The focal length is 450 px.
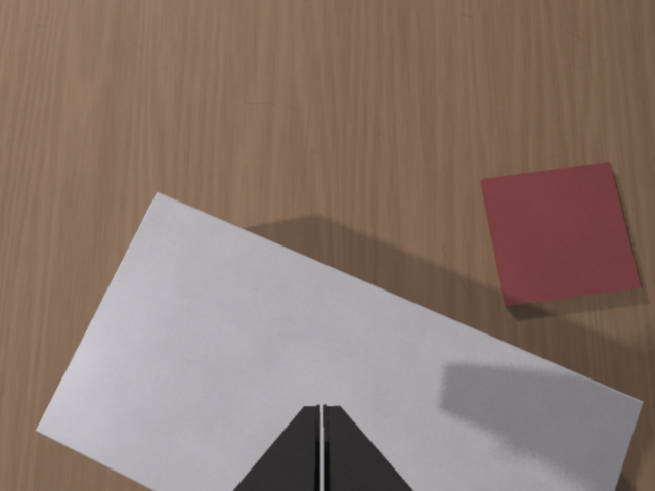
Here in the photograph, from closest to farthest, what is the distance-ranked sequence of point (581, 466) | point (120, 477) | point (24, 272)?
point (581, 466) < point (120, 477) < point (24, 272)

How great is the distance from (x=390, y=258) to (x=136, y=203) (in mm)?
171

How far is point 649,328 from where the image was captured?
27.3 cm

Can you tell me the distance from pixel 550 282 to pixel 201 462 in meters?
0.219

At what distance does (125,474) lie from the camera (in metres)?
0.179

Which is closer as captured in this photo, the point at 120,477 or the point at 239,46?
the point at 120,477

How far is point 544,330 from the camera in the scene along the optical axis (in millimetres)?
275

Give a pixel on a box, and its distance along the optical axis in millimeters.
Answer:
(311,333), 186 millimeters

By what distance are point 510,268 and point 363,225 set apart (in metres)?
0.094

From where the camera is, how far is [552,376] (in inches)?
7.07

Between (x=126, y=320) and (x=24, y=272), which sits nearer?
(x=126, y=320)

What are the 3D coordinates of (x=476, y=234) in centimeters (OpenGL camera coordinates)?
(9.5, 0.7, -28.6)

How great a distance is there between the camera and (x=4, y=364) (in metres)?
0.284

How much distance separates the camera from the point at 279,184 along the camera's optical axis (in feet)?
0.972

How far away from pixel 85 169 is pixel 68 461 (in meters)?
0.185

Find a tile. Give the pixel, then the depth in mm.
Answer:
(559, 233), 279 mm

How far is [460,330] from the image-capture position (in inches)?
7.23

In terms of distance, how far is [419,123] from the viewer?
30.0 cm

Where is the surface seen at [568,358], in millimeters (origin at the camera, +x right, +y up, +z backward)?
(146, -68, -272)
